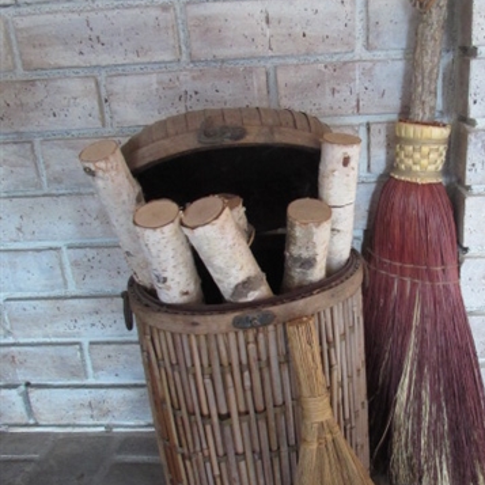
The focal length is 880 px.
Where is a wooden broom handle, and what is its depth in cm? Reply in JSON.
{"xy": [432, 11], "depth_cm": 95.0}
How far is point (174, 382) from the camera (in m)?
0.882
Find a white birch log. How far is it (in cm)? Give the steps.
Location: (118, 200)
Edge pixels: (98, 140), (147, 287)
Size in pixels = √((147 - 98)² + (287 - 140)²) = 155 px
Actual size ≈ 15.0 cm
Depth = focal length × actual size / size in pixels = 880 × 15.0 / 155 = 85.2 cm
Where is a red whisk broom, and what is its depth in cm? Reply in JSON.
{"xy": [425, 287], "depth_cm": 100.2}
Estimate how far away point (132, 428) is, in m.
1.222
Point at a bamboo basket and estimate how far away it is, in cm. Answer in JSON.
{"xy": [241, 351], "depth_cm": 85.2}
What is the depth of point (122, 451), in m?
1.177
